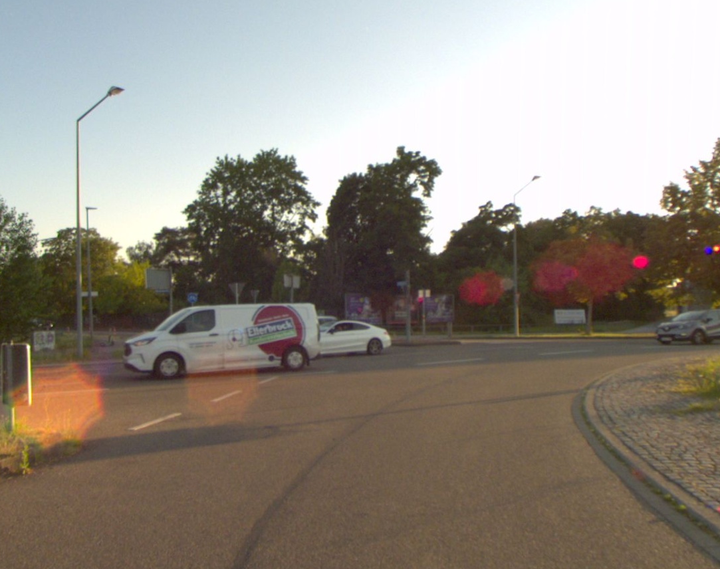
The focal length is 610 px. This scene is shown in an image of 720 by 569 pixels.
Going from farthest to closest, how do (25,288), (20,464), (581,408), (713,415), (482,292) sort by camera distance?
(482,292) → (25,288) → (581,408) → (713,415) → (20,464)

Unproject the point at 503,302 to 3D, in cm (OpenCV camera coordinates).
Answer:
(1481, 203, 6603)

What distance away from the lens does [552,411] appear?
9.81 metres

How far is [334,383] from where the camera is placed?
1432cm

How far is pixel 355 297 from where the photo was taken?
2033 inches

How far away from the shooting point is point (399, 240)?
5243 centimetres

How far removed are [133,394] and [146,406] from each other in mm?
1958

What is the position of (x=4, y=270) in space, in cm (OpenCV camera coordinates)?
(-1718, -66, 2765)

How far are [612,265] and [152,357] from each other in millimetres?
34766

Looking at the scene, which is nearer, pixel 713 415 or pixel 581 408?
pixel 713 415

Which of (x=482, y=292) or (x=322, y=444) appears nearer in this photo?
(x=322, y=444)

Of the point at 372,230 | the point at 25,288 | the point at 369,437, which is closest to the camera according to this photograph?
the point at 369,437

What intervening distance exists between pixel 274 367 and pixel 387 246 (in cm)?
4130

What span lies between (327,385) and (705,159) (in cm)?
4266

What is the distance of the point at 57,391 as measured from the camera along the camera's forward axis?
45.5 feet

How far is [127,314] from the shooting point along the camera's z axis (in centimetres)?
7571

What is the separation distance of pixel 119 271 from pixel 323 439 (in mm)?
74809

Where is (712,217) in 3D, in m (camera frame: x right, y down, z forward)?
(22.21, -4.17, 41.41)

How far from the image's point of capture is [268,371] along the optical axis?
17944mm

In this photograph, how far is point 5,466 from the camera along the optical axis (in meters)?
5.89

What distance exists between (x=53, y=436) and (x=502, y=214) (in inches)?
3063

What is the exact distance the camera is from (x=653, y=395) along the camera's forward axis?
10.8 meters

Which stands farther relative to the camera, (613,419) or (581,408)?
(581,408)
